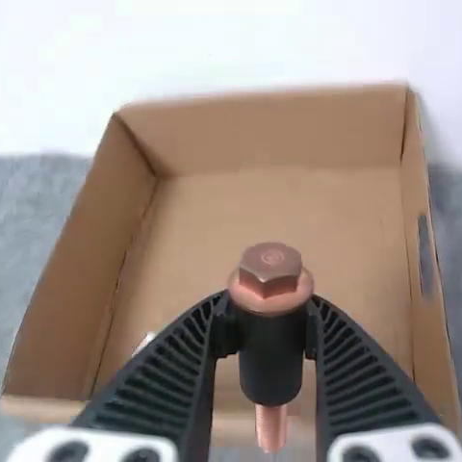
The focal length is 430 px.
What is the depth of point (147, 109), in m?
0.307
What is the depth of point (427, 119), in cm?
28.2
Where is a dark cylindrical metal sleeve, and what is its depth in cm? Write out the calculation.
Pixel: (271, 348)
Edge pixels: (238, 357), (302, 356)
Apparent size = √((302 − 238)² + (357 − 356)²) = 64 px
Physical size ≈ 1.9 cm
Distance = focal length × physical size ÷ apparent size = 430 × 1.9 ÷ 64 = 12.8 cm
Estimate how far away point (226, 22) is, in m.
0.250
